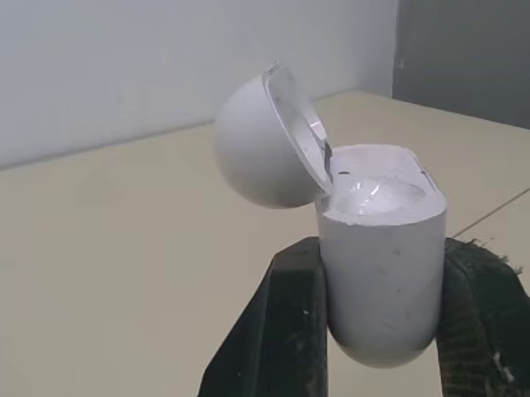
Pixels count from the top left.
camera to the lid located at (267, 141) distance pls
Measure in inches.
approx. 3.0 inches
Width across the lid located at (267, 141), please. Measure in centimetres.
approx. 1.8 centimetres
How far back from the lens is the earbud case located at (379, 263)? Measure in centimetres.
approx. 7.7 centimetres
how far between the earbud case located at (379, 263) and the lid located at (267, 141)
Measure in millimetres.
approx. 24 millimetres
